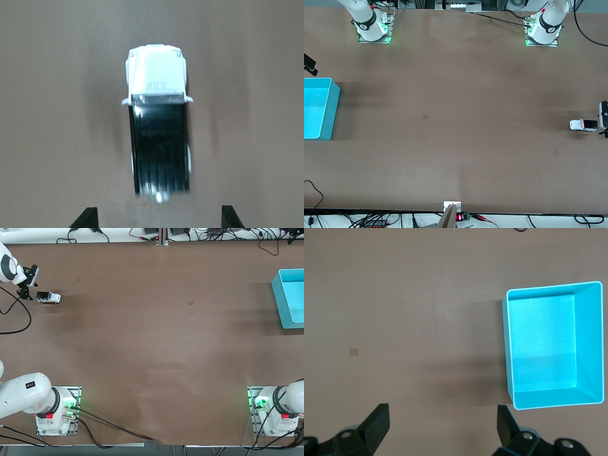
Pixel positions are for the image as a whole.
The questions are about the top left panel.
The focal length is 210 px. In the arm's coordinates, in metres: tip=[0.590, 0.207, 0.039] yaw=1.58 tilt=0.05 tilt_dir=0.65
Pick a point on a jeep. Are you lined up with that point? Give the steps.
Jeep: at (159, 142)
Where the gripper would land: (162, 187)
Gap right in the picture ≈ -0.001 m
Gap up in the picture ≈ 0.052 m
Picture right, in the arm's axes = (cos(yaw), sin(yaw)) = (cos(1.58), sin(1.58)) = (-0.009, 1.000)
Picture up, in the arm's axes = (-sin(yaw), cos(yaw)) = (-1.000, -0.009)
Move = gap right × picture right + gap up × picture up = -0.001 × (-0.009, 1.000) + 0.052 × (-1.000, -0.009) = (-0.052, -0.001) m
New position = tip + move = (0.590, 0.207) + (-0.052, -0.001) = (0.538, 0.206) m
Length of the move = √((-0.052)² + (-0.001)²) = 0.052 m
Lined up (within 0.02 m)? 0.052 ≥ 0.02, so no
